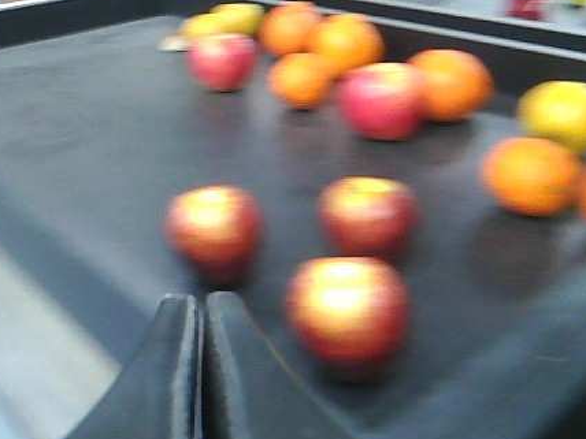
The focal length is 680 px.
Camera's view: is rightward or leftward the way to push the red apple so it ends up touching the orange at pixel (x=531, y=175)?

rightward

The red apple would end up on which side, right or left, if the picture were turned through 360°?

right

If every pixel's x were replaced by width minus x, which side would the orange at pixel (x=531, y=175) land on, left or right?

left

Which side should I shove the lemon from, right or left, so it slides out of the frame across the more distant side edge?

right

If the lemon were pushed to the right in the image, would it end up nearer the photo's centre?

no

